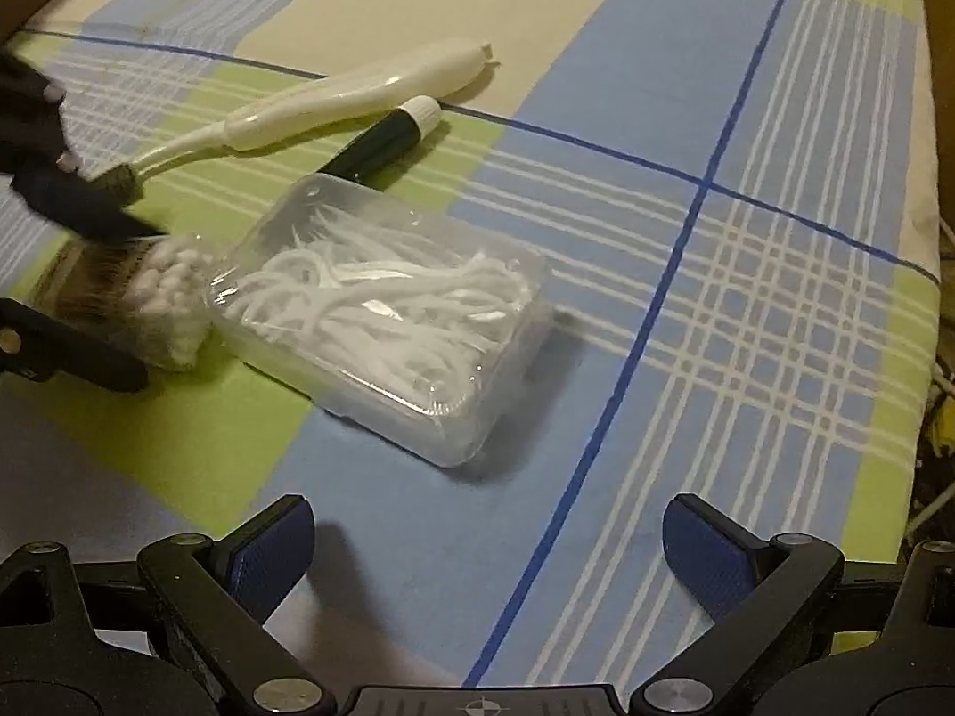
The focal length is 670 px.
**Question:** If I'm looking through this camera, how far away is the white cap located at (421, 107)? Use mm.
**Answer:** ~234 mm.

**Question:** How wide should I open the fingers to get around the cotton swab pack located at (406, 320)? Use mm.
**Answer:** ~64 mm.

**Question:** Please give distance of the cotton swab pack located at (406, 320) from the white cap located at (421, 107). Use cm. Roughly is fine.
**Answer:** ~10 cm.

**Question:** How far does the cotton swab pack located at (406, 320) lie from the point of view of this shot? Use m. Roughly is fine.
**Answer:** ~0.18 m.

